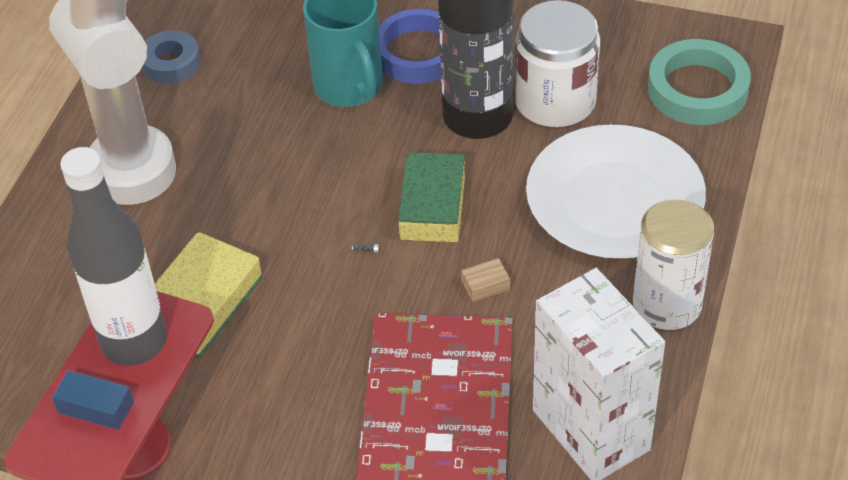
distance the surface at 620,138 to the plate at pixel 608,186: 0.06 m
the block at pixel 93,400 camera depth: 1.33 m
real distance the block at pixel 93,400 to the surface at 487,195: 0.49 m
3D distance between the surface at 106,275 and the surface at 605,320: 0.41 m
